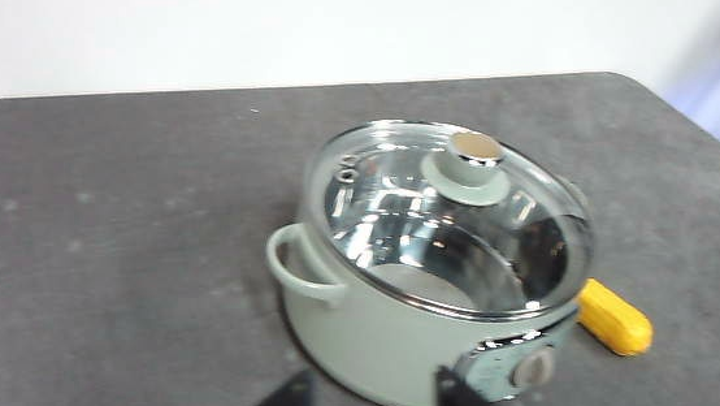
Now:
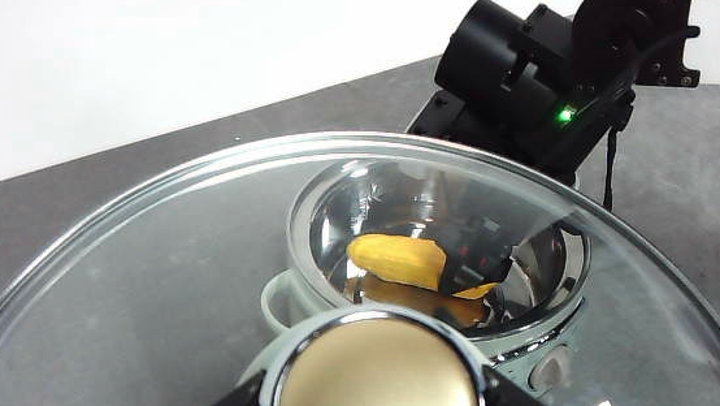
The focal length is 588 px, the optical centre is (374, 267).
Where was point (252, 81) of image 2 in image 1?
[279, 59]
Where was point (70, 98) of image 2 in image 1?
[99, 31]
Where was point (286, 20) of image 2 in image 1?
[325, 8]
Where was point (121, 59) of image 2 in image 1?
[158, 5]
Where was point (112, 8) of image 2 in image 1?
out of view
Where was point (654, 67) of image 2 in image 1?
moved
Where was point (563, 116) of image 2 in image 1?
moved
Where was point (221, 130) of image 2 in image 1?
[239, 100]
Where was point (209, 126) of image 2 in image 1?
[228, 94]
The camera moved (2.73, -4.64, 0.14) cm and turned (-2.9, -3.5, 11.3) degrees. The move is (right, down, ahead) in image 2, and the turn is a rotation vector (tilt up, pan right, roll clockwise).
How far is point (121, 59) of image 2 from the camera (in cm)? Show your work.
Match in image 1: (158, 5)
Lens distortion: small
With the camera's turn undone = (158, 5) rotated by (2.9, 3.5, -11.3) degrees = (144, 20)
Shift in y = 20 - 59 = -39 px
Pixels from centre = 20 - 267 = -247 px
Depth = (focal length * move down - pixels from centre * move ahead) / shift = (588 * (-4.64) - (-247) * 0.14) / (-39) = (-2728.32 - (-34.58)) / (-39) = -2693.74 / (-39) = 69.1 cm
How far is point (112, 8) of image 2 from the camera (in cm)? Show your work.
Match in image 1: out of view, so can't triangulate
Depth: about 66.1 cm
